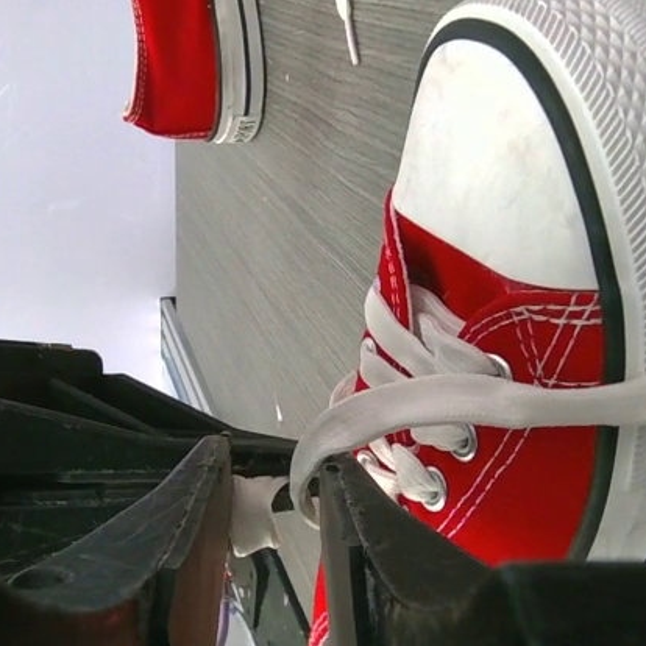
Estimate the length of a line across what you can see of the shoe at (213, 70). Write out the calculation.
True size ≈ 6.6 cm
Edges: (136, 70), (264, 70)
Apparent size = 264 - 136 = 128 px
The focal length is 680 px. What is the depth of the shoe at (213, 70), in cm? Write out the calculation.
Distance = focal length × true size / apparent size = 680 × 6.6 / 128 = 35.1 cm
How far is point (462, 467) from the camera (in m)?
0.143
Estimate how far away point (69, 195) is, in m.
0.673
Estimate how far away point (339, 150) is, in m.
0.285
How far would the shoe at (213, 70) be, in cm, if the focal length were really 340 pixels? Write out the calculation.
Distance = focal length × true size / apparent size = 340 × 6.6 / 128 = 17.5 cm
